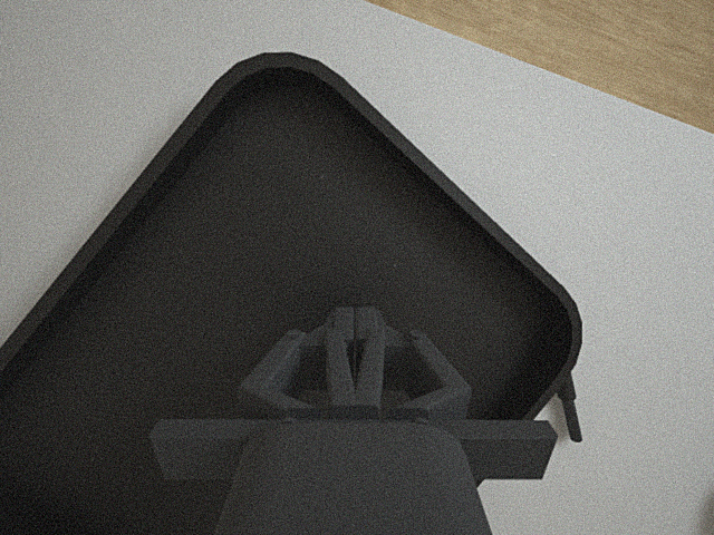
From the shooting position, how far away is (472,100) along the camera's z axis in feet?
0.52

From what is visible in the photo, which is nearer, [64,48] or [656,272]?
[64,48]

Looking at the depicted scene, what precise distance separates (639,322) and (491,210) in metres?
0.12

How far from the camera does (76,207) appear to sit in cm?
14.0

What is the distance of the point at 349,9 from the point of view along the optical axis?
0.478 ft

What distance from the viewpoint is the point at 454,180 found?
162 mm

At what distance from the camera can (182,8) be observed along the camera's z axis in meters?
0.14

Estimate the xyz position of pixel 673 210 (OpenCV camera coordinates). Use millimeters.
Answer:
(185, -34, 183)

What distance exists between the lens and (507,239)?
149mm

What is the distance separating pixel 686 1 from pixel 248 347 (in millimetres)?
1411

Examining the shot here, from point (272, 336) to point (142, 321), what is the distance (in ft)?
0.20

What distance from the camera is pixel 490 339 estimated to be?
6.81 inches

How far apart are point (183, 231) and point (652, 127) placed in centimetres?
25.5

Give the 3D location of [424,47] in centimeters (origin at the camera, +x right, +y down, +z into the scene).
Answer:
(3.3, -10.8, 15.2)

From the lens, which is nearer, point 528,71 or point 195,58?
point 195,58

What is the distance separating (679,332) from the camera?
0.636 feet

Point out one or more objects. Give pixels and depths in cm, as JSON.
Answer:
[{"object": "tray", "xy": [247, 270], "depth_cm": 15.1}, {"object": "plug", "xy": [569, 409], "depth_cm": 18.1}]

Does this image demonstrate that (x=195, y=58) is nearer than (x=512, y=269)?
Yes
